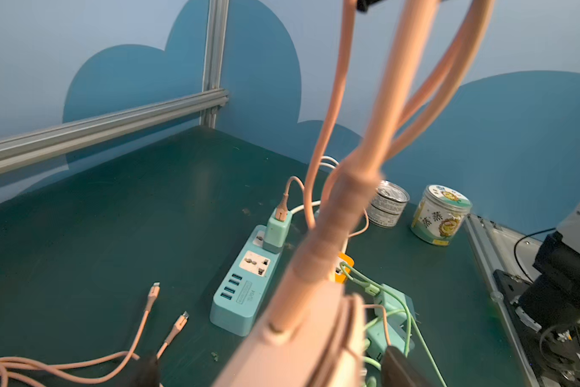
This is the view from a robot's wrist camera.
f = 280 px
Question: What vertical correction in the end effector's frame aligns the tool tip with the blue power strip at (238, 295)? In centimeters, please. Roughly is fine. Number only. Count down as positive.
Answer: 15

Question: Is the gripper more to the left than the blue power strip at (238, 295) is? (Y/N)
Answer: N

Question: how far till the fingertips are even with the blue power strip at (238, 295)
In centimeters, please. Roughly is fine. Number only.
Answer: 17

